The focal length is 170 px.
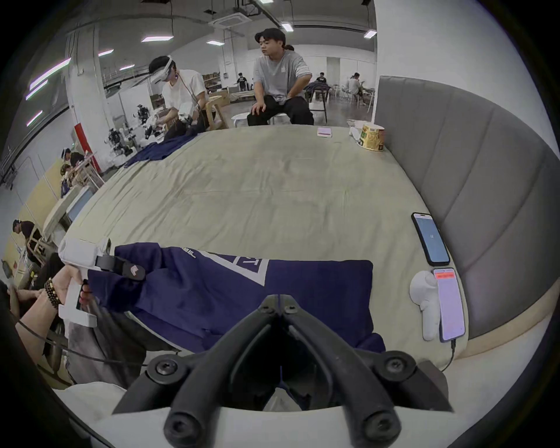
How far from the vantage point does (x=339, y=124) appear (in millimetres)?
2614

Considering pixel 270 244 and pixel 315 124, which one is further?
pixel 315 124

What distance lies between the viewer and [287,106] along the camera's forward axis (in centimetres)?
118.5

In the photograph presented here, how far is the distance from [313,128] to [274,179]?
0.597m

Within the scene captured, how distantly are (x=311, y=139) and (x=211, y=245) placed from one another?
655 mm

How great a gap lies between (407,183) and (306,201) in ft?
1.299

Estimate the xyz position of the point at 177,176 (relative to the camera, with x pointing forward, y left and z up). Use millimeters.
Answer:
(584, 423, 200)

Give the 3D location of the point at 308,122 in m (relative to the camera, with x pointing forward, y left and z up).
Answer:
(1.129, -0.223, 0.795)

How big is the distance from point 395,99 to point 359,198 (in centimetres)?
57.4

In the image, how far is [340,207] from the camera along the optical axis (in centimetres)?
39.8

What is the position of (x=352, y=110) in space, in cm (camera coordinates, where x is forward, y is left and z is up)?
(390.0, -215.1, 341.1)

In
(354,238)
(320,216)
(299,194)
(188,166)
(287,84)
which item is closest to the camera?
(354,238)

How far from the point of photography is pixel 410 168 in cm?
47.0

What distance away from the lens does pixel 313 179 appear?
1.592ft

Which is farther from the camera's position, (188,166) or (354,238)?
(188,166)

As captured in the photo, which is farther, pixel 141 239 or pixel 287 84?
pixel 287 84

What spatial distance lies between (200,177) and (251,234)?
351mm

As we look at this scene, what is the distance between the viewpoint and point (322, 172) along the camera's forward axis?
1.670 feet

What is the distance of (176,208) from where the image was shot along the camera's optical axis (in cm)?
44.4

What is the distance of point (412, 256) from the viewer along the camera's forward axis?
287 mm

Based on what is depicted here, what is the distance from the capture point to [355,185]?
45.5 centimetres

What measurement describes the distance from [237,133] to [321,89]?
2396 mm

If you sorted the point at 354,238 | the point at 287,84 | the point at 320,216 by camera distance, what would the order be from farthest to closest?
the point at 287,84 > the point at 320,216 > the point at 354,238
